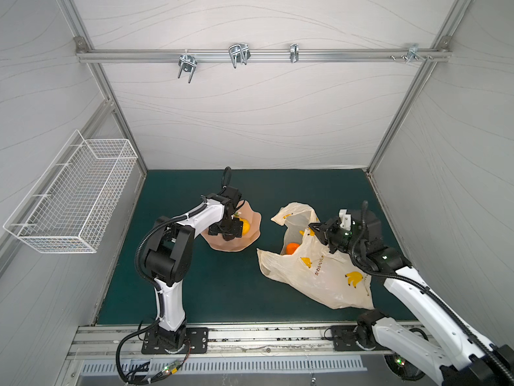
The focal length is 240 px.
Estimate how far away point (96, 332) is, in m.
0.779
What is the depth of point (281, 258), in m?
0.728
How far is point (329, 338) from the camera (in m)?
0.761
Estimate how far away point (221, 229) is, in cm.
84.6
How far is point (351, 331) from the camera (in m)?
0.765
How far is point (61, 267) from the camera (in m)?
0.715
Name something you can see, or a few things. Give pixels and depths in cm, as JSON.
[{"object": "aluminium base rail", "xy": [88, 341], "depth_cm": 76.2}, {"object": "white wire basket", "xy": [64, 210], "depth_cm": 68.6}]
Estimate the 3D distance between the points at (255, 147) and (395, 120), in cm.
62.9
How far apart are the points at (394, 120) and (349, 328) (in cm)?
86.3
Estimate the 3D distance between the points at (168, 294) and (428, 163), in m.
0.985
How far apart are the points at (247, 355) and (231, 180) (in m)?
0.560
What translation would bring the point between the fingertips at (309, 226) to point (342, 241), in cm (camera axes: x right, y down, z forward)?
6.0, 2.4, -12.5
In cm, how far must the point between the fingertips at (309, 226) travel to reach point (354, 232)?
18.9
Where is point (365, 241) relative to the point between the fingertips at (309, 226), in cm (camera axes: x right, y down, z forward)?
9.0, 1.0, -19.4
